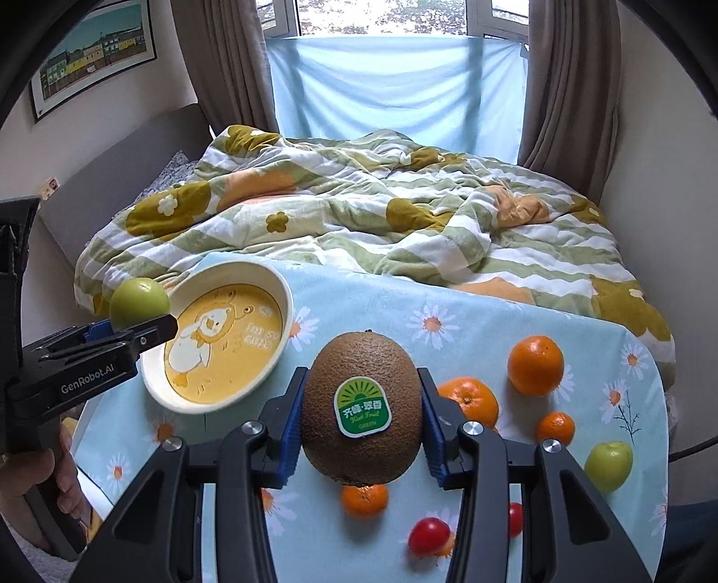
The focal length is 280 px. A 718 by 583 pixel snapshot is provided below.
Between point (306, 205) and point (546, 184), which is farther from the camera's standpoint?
point (546, 184)

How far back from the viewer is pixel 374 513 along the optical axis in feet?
0.52

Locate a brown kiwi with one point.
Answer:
[359,372]

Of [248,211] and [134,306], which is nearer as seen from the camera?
[134,306]

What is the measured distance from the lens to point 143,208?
2.225 ft

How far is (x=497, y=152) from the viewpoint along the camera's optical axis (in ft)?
3.74

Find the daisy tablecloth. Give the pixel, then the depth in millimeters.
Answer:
(449, 305), 300 millimeters

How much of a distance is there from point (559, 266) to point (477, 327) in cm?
49.5

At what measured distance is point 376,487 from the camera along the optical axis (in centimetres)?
17.0

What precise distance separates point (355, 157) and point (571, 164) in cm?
102.2

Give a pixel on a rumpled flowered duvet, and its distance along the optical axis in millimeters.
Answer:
(359, 215), 693 millimeters

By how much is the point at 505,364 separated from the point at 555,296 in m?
0.34

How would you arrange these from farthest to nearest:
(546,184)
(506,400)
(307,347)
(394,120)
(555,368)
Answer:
(394,120) > (546,184) > (307,347) > (506,400) > (555,368)

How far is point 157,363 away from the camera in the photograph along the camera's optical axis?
0.26m

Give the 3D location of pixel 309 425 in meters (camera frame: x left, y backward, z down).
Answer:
(0.017, -0.089, 0.041)

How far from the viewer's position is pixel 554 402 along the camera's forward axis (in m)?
0.21

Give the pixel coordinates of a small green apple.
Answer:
(608, 467)

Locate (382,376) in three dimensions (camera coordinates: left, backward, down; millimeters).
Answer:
(-8, -95, 24)

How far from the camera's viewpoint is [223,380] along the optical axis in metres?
0.25

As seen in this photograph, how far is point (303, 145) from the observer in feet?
3.36

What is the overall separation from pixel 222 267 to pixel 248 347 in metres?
0.12
